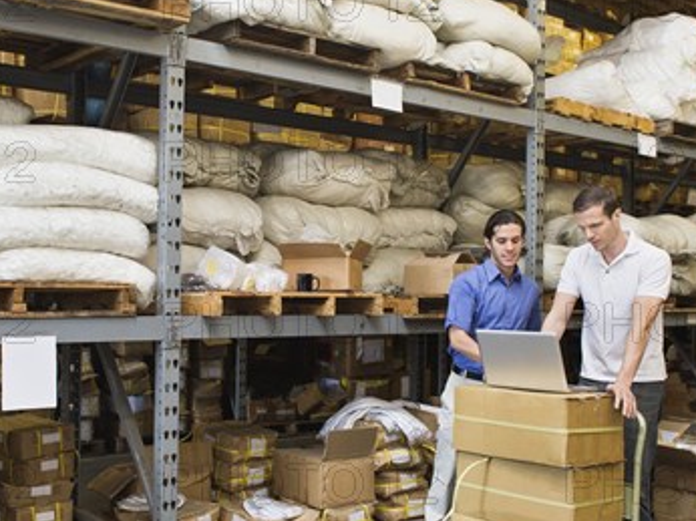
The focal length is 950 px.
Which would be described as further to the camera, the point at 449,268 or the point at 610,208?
the point at 449,268

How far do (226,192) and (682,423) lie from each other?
3189 mm

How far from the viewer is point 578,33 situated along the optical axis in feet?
27.6

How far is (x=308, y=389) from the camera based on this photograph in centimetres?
911

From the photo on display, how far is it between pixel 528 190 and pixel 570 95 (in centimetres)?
122

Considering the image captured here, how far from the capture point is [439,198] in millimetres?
6812

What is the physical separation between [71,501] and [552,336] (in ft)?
9.28

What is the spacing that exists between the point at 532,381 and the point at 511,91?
2705 millimetres

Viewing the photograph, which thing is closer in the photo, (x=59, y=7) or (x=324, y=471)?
(x=59, y=7)

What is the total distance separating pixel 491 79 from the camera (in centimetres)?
610

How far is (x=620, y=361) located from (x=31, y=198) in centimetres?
308

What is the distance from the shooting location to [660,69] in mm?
7293

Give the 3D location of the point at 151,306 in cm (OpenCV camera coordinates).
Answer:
(-98, 23, 476)

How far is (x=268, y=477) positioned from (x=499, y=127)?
10.4 feet

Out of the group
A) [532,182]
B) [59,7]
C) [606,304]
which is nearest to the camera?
[59,7]

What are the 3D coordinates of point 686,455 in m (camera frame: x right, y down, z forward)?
(1.90, 1.10, 5.28)

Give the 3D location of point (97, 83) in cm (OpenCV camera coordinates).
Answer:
(-147, -104, 557)

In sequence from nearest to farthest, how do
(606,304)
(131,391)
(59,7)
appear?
1. (59,7)
2. (606,304)
3. (131,391)

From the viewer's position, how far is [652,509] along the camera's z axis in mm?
5494

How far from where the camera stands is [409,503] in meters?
5.77

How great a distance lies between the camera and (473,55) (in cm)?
593

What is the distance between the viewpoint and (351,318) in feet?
17.9
